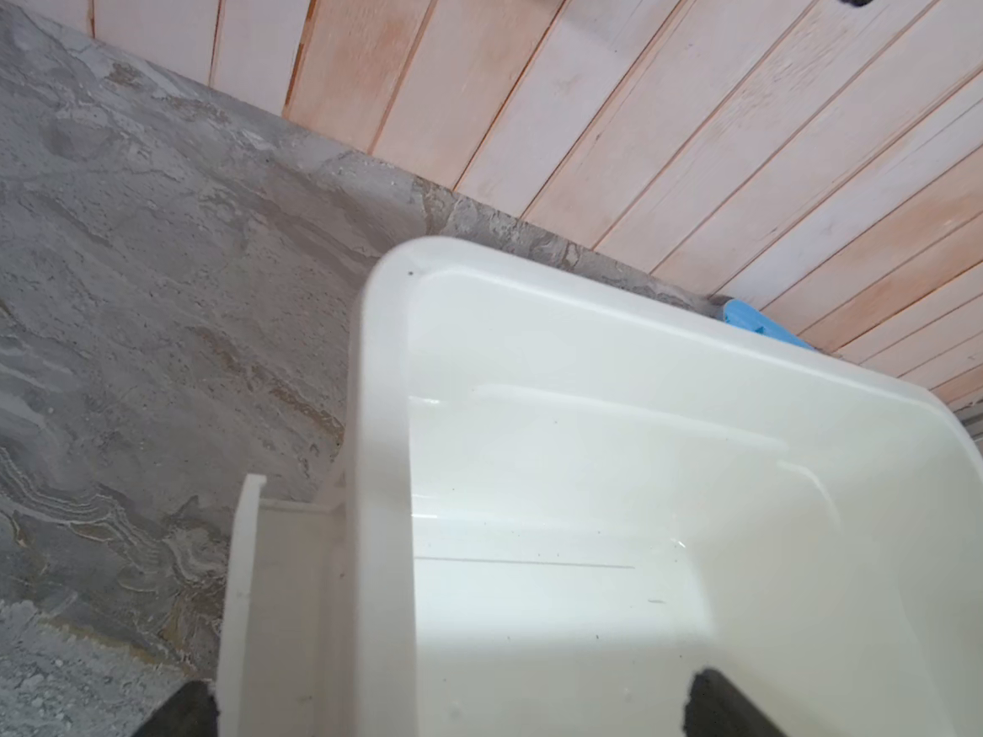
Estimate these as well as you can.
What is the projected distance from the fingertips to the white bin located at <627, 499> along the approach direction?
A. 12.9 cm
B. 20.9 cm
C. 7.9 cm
B

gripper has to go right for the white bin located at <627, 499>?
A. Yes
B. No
A

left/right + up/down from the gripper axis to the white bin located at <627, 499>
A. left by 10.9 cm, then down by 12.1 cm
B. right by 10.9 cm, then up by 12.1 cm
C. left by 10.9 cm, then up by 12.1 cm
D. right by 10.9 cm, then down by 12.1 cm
D

